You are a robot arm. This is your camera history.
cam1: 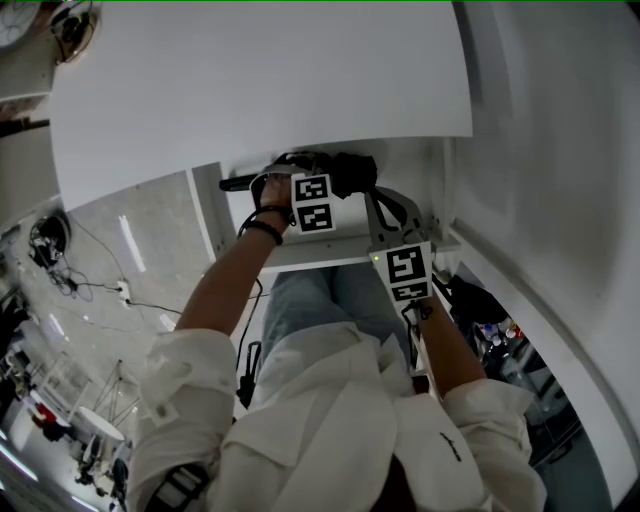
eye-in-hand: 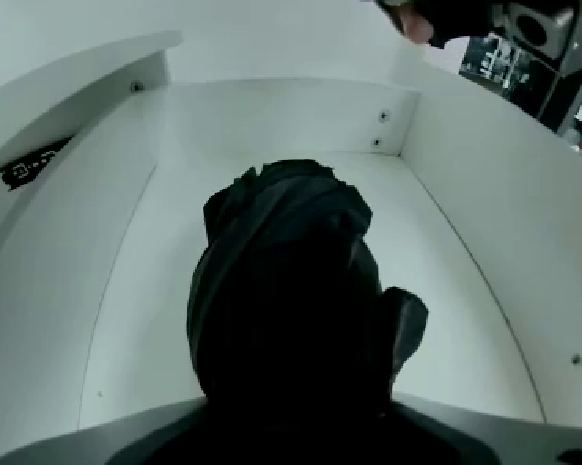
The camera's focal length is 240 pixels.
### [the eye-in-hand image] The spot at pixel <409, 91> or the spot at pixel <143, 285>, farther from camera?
the spot at pixel <409, 91>

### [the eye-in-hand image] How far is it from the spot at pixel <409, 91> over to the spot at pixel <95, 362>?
36.7 centimeters

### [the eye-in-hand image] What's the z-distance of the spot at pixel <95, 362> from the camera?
11.4 centimeters

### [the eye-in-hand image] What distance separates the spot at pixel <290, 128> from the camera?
24.8 centimeters

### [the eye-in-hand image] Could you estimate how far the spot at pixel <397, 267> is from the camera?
16.5 centimeters

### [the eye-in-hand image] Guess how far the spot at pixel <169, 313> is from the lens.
13.9 centimeters

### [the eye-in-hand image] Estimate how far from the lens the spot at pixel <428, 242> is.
18.4 centimeters

